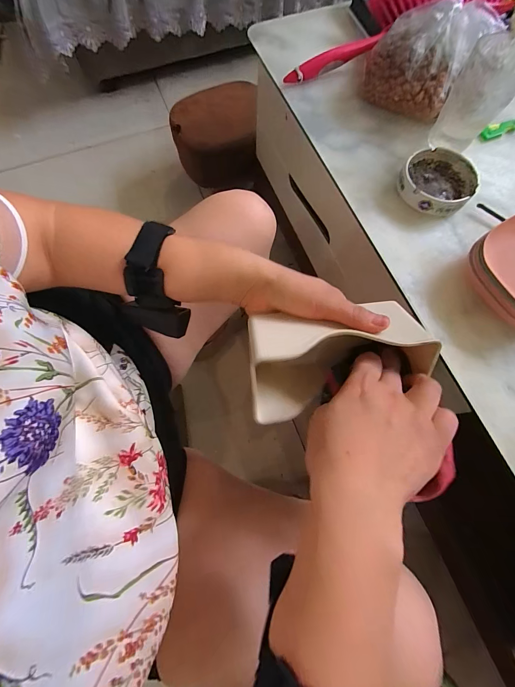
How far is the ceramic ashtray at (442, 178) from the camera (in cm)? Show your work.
Opposite edges: (397, 183), (478, 183)
Actual span ≈ 11.7 cm
Span in pixels = 478 - 397 = 81 px
Focal length ≈ 310 px
Distance from the camera = focal length * actual span / span in pixels = 310 * 11.7 / 81 = 44.8 cm
